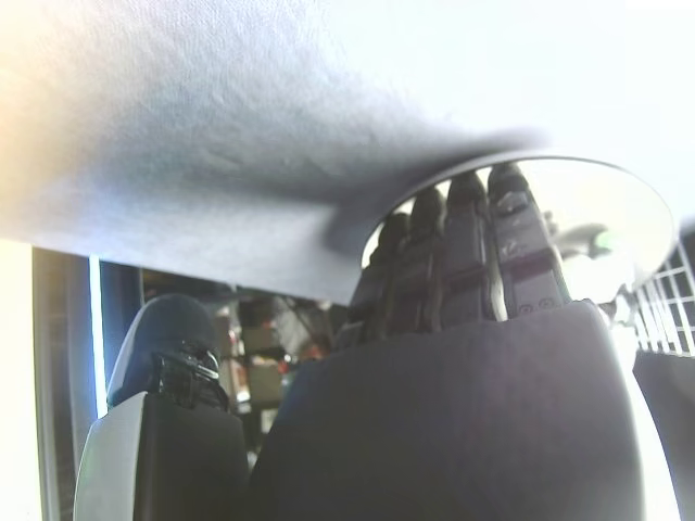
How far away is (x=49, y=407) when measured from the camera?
386 millimetres

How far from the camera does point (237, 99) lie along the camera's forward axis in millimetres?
110

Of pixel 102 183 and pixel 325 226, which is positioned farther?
pixel 325 226

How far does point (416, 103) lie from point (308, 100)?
3.9 cm

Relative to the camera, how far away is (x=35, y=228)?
0.16 meters

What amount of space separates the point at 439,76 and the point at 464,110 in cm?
2.5

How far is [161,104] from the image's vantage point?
106 mm

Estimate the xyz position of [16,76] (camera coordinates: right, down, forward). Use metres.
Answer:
(-0.089, -0.050, 0.087)

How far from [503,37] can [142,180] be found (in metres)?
0.14

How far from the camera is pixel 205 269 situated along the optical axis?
27.8cm

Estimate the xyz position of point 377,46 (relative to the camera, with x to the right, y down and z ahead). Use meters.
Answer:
(0.002, -0.065, 0.101)

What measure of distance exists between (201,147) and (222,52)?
0.04 metres

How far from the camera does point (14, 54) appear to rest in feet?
0.26

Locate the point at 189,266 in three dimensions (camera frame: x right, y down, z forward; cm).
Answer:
(-13.4, -0.8, 26.3)

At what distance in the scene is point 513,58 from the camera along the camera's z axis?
4.55 inches

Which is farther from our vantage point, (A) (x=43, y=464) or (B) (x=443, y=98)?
(A) (x=43, y=464)

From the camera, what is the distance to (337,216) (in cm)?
22.1

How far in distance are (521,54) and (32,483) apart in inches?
21.27

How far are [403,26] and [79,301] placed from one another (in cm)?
52.1

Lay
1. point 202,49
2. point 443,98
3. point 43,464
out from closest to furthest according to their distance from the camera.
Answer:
point 202,49 < point 443,98 < point 43,464

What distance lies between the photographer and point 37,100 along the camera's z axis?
9.5 cm

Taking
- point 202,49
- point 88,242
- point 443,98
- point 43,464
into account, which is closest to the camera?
point 202,49

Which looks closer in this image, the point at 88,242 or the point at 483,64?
the point at 483,64
